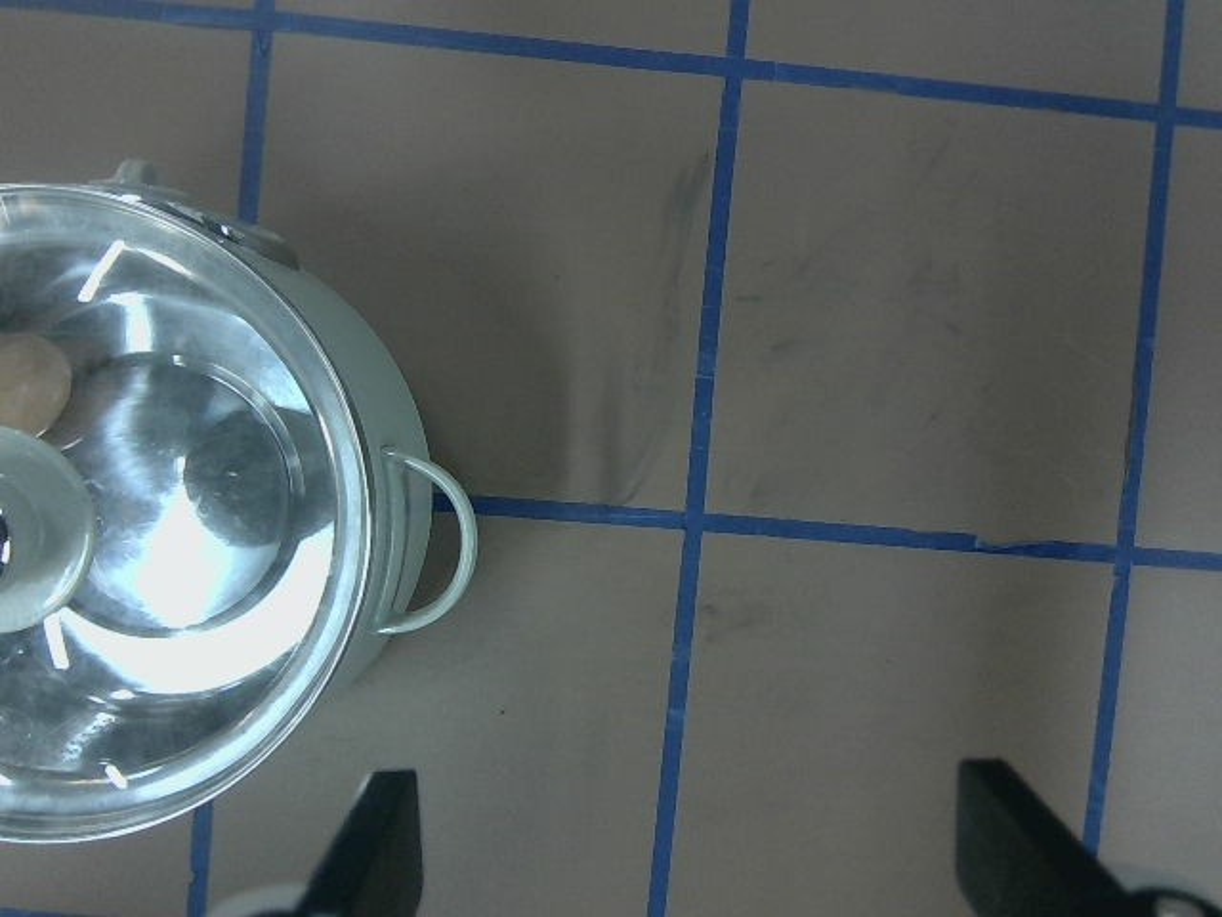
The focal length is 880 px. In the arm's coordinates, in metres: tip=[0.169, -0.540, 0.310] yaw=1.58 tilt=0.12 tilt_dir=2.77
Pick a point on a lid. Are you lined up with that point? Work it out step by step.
Lid: pixel (184, 501)
Where the gripper would land: (616, 577)
Offset right in the image ≈ -0.203 m
Offset up in the image ≈ 0.046 m
Image right, in the arm's axes = (cos(yaw), sin(yaw)) = (cos(1.58), sin(1.58)) = (-0.009, 1.000)
Image up, in the arm's axes = (-sin(yaw), cos(yaw)) = (-1.000, -0.009)
Move = offset right × image right + offset up × image up = -0.203 × (-0.009, 1.000) + 0.046 × (-1.000, -0.009) = (-0.044, -0.203) m
New position = tip + move = (0.169, -0.540) + (-0.044, -0.203) = (0.125, -0.743) m
Distance to move = √((-0.044)² + (-0.203)²) = 0.208 m
Lined up (within 0.02 m)? 0.208 ≥ 0.02, so no
